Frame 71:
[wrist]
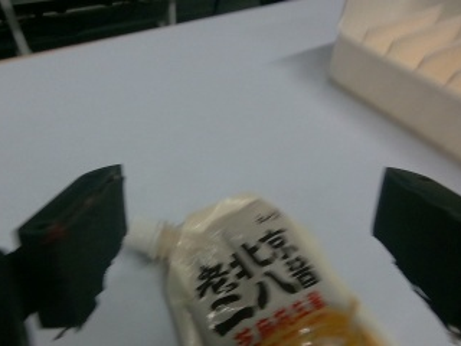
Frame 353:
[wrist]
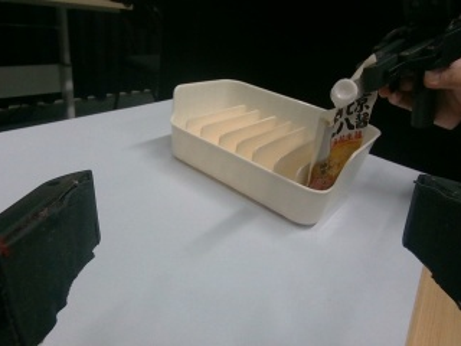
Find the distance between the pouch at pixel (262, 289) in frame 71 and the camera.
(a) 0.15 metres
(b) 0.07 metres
(a)
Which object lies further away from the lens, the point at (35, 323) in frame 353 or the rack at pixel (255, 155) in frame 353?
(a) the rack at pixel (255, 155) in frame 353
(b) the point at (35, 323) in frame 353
(a)
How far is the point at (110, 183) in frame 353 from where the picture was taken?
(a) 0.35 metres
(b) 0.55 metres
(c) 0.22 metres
(a)
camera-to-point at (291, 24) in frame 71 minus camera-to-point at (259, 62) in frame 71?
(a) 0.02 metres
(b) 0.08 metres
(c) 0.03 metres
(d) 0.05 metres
(b)
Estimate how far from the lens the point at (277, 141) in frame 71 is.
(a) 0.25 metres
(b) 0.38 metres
(a)
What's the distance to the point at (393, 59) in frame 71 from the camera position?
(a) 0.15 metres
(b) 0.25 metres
(b)
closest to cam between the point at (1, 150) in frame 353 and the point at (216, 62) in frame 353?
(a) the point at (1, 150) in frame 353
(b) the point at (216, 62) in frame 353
(a)
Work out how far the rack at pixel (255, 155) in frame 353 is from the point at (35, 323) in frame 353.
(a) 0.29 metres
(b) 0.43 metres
(a)
